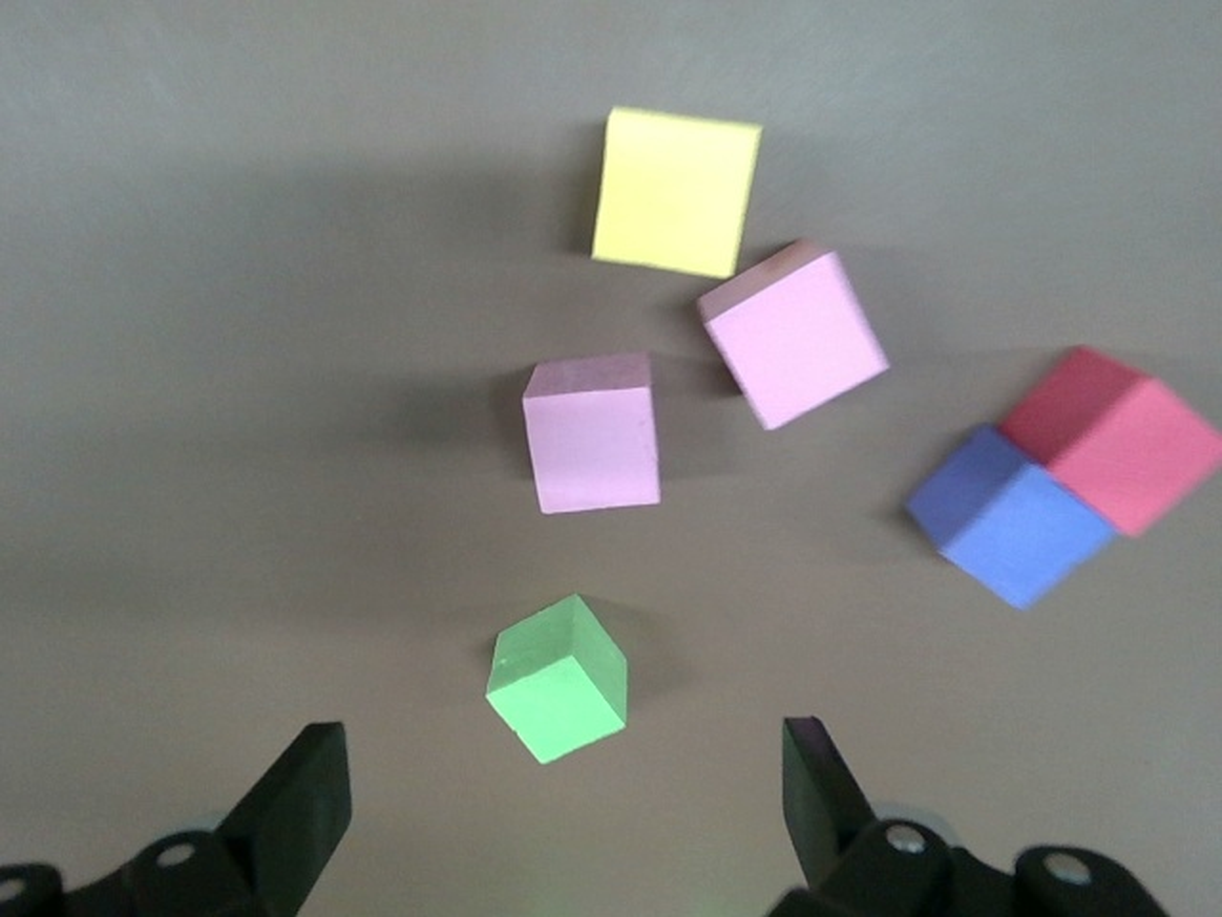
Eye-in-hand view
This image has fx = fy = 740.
Going by the picture alone, is the yellow block at pixel <676, 172> up or down from the pink block at pixel <787, 325>? Select one.
A: up
B: down
Answer: A
Fingers open to 3 cm. Is the yellow block at pixel <676, 172> narrow enough for them?
A: No
B: Yes
Answer: A
Which direction, right or left, gets the pink block at pixel <787, 325> over to the green block at pixel <558, 686>?
A: left
B: right
Answer: A
which way does the pale purple block at pixel <587, 409> need to move to get to the pink block at pixel <787, 325>? left or right?
A: left
B: right
Answer: B
With the yellow block at pixel <676, 172> as the fixed target, is the green block at pixel <558, 686> moved down or up in the image?
A: down
B: up
Answer: B
width of the pink block at pixel <787, 325> more than 4 cm?
A: Yes
B: No
Answer: A
